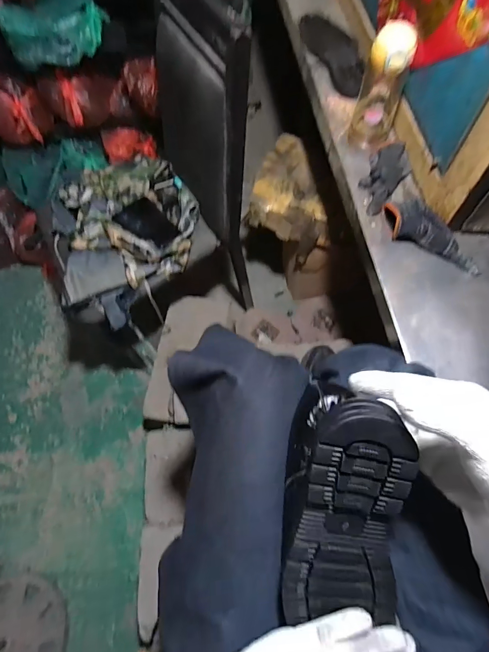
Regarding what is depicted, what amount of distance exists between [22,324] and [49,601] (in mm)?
889

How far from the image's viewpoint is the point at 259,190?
1066 millimetres

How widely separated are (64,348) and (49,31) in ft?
3.099

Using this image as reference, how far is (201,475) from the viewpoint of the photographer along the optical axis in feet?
1.409

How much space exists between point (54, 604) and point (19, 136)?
1420 mm

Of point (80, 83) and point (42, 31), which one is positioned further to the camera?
point (80, 83)

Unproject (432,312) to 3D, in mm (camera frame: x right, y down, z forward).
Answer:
(302, -22, 599)

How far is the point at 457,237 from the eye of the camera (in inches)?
25.68

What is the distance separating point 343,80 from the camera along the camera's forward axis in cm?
79.9

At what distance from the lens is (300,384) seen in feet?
1.418

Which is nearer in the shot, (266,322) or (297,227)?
(297,227)

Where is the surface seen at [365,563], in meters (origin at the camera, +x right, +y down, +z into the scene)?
(0.110, 0.218, 0.340)

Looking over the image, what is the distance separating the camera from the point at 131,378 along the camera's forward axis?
1280 millimetres

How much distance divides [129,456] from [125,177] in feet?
2.755

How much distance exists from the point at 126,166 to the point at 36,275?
680 mm

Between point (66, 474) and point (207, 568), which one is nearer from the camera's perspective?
point (207, 568)

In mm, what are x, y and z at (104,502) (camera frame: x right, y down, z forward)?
(-429, 540, 1138)

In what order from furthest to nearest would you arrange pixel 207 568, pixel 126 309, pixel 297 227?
pixel 297 227
pixel 126 309
pixel 207 568

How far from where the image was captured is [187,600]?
38.1 centimetres

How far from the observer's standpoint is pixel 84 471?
1.163 m

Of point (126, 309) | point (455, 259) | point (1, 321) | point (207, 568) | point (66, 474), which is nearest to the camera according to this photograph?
point (207, 568)

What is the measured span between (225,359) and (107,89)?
1217mm

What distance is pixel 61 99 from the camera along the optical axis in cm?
117.0
